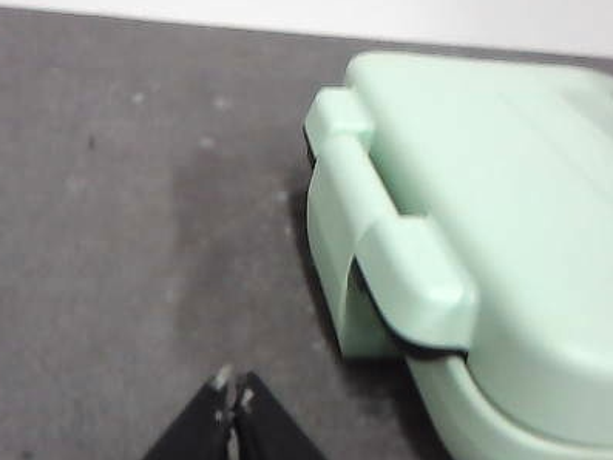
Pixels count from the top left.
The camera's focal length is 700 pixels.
The gap between the jaw tips and the lid is about 7.8 inches.
